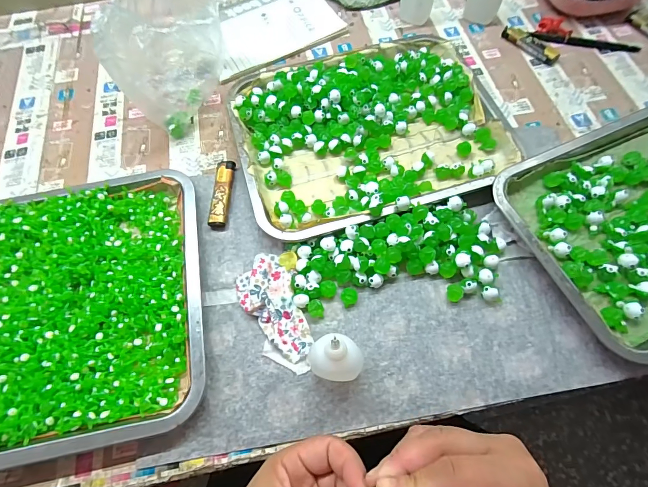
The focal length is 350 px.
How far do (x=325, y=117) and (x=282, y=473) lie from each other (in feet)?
1.164

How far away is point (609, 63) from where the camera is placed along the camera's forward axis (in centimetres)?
45.7

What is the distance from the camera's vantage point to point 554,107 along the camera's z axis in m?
0.433

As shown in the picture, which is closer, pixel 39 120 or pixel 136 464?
pixel 136 464

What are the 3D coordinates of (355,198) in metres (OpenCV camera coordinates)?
(0.033, -0.048, 0.377)

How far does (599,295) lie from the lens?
0.331 metres

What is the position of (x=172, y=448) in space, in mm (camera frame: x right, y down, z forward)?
(-125, 169, 292)

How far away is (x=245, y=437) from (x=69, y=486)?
5.72 inches

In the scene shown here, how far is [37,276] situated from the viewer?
0.341 metres

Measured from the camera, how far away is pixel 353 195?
377 mm

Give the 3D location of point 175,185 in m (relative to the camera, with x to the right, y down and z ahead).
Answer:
(-0.160, -0.063, 0.383)

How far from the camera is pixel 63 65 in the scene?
1.619ft

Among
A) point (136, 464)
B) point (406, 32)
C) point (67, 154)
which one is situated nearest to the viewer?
point (136, 464)

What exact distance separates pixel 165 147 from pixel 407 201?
295 millimetres

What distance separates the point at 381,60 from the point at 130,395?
0.462m

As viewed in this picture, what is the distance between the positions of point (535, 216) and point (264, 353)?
0.304 metres

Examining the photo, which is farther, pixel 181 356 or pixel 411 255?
pixel 411 255

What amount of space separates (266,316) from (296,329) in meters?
0.030

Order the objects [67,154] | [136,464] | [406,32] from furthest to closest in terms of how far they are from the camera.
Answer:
[406,32] → [67,154] → [136,464]

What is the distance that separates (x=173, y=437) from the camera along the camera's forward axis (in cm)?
29.2

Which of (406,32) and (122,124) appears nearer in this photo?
(122,124)

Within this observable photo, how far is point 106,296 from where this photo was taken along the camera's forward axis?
33.0 centimetres

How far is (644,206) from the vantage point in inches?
13.86
